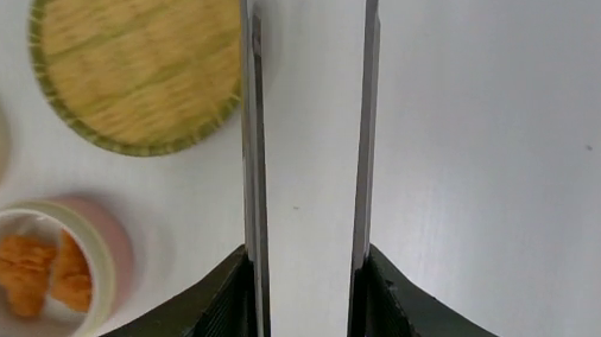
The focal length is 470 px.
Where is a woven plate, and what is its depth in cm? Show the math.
Position in the image: (135, 12)
Opposite edges: (29, 37), (239, 33)
Size in pixels = √((239 − 29)² + (37 − 33)²) = 210 px
Real size ≈ 16.2 cm
Distance from the camera = focal length × real size / size in pixels = 470 × 16.2 / 210 = 36.3 cm
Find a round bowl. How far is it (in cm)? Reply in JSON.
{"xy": [59, 328], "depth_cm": 36.6}
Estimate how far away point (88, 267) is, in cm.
34.9
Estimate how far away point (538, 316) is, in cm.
36.8
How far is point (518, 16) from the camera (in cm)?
34.8
